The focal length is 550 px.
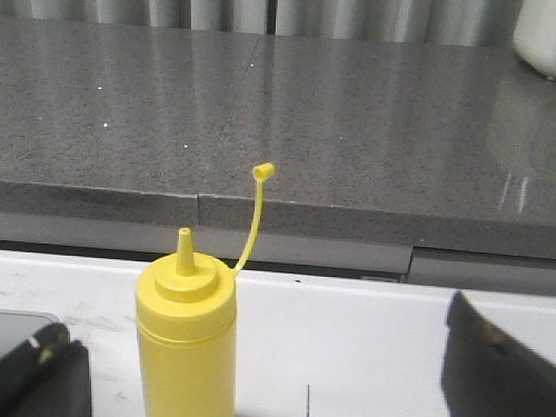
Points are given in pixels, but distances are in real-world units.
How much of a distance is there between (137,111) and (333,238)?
33.8cm

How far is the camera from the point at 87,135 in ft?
2.166

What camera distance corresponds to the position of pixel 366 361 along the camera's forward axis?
49.9cm

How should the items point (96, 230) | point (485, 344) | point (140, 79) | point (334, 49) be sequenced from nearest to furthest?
point (485, 344), point (96, 230), point (140, 79), point (334, 49)

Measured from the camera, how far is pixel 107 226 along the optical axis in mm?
586

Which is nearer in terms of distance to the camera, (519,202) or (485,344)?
(485,344)

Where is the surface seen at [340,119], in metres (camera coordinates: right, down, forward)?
(0.085, -0.120, 0.745)

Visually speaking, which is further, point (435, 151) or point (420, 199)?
point (435, 151)

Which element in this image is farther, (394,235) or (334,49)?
(334,49)

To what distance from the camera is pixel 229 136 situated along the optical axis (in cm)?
68.2

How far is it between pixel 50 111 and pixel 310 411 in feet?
1.688

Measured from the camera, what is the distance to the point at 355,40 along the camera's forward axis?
109.9 centimetres

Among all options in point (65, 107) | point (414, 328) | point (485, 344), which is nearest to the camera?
point (485, 344)

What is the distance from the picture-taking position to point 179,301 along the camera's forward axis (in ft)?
1.017

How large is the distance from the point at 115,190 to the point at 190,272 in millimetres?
267

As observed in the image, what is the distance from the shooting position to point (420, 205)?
1.834ft

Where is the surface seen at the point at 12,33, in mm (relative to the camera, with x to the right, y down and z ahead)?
(-508, -334, 1033)

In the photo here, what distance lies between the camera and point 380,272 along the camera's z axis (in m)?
0.606

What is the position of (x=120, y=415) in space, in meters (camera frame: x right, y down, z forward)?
(-0.125, 0.165, 0.433)

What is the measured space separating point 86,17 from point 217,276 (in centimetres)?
99.1

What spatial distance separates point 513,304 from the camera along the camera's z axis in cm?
57.8

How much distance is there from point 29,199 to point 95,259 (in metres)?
0.094

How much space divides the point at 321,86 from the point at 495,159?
304mm
